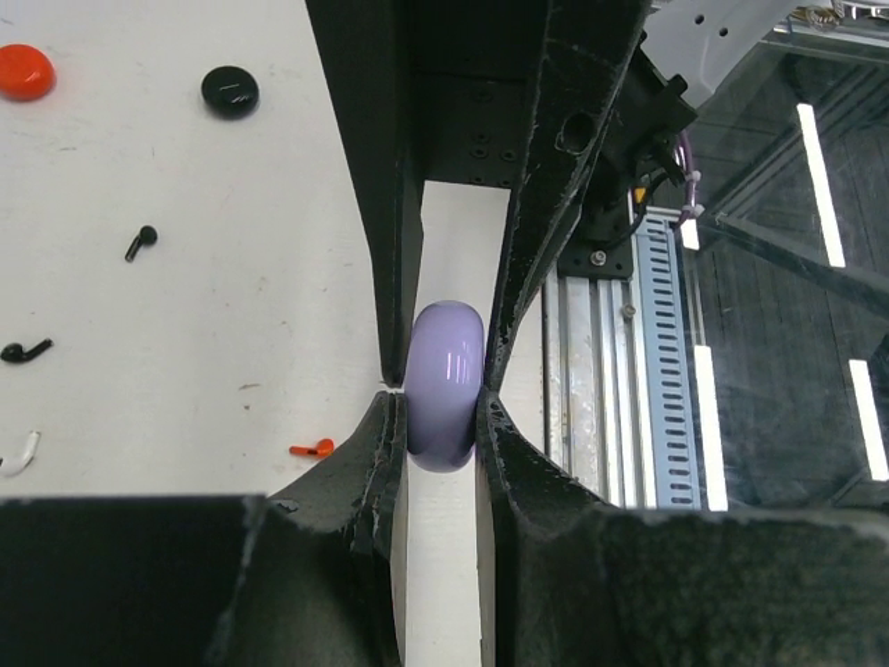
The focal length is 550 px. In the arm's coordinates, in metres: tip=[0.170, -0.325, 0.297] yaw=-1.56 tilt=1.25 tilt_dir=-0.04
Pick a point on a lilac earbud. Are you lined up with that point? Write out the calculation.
Lilac earbud: pixel (446, 357)
Going straight down, the gripper lands at: (445, 404)
Gap right in the picture ≈ -0.002 m
Gap up in the picture ≈ 0.008 m
Picture right, in the arm's axes = (cos(yaw), sin(yaw)) = (cos(-1.56), sin(-1.56)) = (0.011, -1.000)
Picture up, in the arm's axes = (-sin(yaw), cos(yaw)) = (1.000, 0.011)
Move = gap right · picture right + gap up · picture up = -0.002 · (0.011, -1.000) + 0.008 · (1.000, 0.011) = (0.008, 0.002) m
New position = tip + move = (0.170, -0.325) + (0.008, 0.002) = (0.178, -0.323) m
Length of the move = √(0.008² + 0.002²) = 0.008 m
Lined up (within 0.02 m)? 0.008 < 0.02, so yes
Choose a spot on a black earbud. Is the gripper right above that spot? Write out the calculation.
Black earbud: pixel (14, 353)
Going straight down, the gripper lands at: (445, 404)
Gap right in the picture ≈ -0.286 m
Gap up in the picture ≈ 0.092 m
Picture right, in the arm's axes = (cos(yaw), sin(yaw)) = (cos(-1.56), sin(-1.56)) = (0.011, -1.000)
Picture up, in the arm's axes = (-sin(yaw), cos(yaw)) = (1.000, 0.011)
Move = gap right · picture right + gap up · picture up = -0.286 · (0.011, -1.000) + 0.092 · (1.000, 0.011) = (0.089, 0.287) m
New position = tip + move = (0.170, -0.325) + (0.089, 0.287) = (0.259, -0.038) m
Length of the move = √(0.089² + 0.287²) = 0.300 m
Lined up (within 0.02 m)? 0.300 ≥ 0.02, so no
